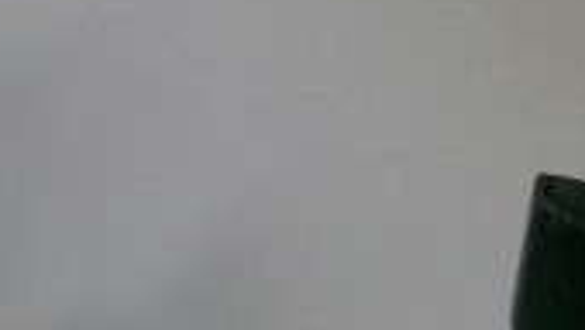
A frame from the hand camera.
How far do you reckon the spot at pixel <53, 128> is from the spot at pixel <418, 73>? Measure in centimetres. 10.1 cm
Which is closer: the spot at pixel <122, 156>, the spot at pixel <418, 73>? the spot at pixel <122, 156>
Depth difference? the spot at pixel <411, 12> vs. the spot at pixel <318, 273>. Measure in centimetres. 6.9 cm
Depth to the spot at pixel <497, 183>, please. Measure in centimetres. 19.5 cm
In this photo, does the spot at pixel <53, 128> lie less than 8.3 cm from the point the shot was taken from? no
distance from camera to the spot at pixel <135, 190>? Measure in centimetres. 16.2 cm
